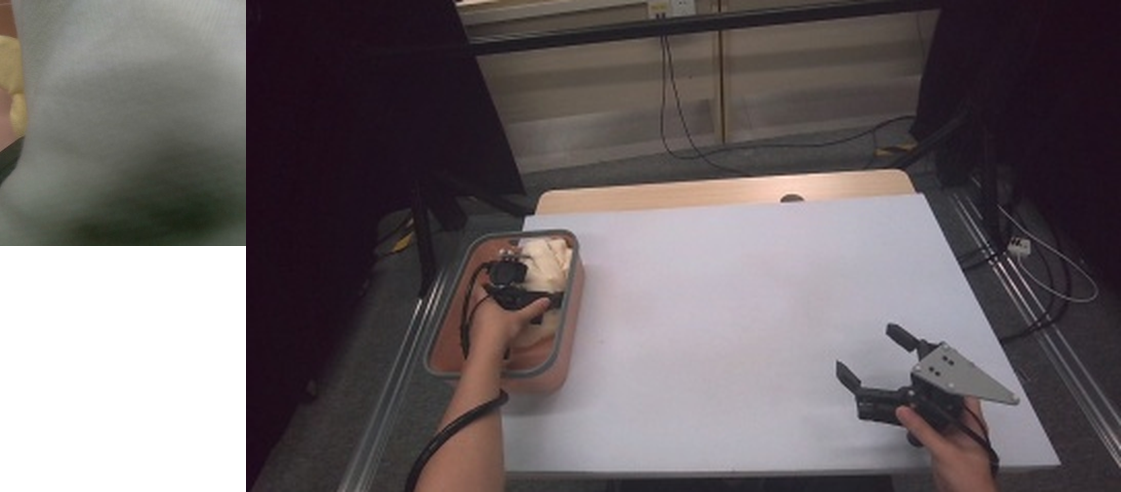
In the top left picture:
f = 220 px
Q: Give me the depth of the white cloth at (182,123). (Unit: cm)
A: The white cloth at (182,123) sits about 5 cm away.
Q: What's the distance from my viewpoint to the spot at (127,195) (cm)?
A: About 5 cm.
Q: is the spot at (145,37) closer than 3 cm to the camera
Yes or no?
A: no
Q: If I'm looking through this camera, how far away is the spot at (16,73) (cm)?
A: The spot at (16,73) sits about 10 cm away.
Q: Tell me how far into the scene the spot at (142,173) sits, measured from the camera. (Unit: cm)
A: Estimated at 5 cm.
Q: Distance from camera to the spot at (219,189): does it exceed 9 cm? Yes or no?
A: no
